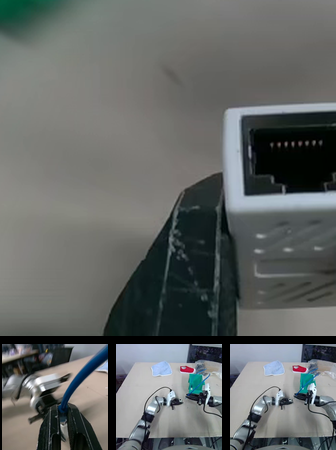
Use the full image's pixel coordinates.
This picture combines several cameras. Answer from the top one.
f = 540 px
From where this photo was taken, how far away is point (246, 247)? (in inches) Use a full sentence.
The depth of point (246, 247) is 3.0 in.
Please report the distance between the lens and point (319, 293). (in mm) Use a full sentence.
From the lens, point (319, 293) is about 85 mm away.
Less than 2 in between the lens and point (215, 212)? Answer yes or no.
No.
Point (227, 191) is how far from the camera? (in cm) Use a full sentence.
The distance from the camera to point (227, 191) is 7.4 cm.
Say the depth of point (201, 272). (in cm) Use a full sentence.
The camera sees point (201, 272) at a depth of 6.6 cm.
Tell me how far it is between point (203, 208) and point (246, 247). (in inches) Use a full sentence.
Point (246, 247) lies at a distance from point (203, 208) of about 0.3 in.
